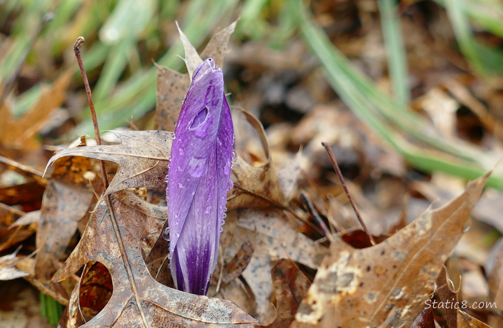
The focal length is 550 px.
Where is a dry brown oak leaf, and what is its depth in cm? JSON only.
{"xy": [154, 162], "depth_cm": 10.1}
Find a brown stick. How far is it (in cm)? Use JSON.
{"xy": [346, 190], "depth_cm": 10.9}
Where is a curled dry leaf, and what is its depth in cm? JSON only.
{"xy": [62, 210], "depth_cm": 11.7}
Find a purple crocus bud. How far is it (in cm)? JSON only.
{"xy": [200, 179], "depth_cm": 9.4}
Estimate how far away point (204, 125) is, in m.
0.090
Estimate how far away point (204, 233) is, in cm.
9.7
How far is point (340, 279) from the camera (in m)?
0.095
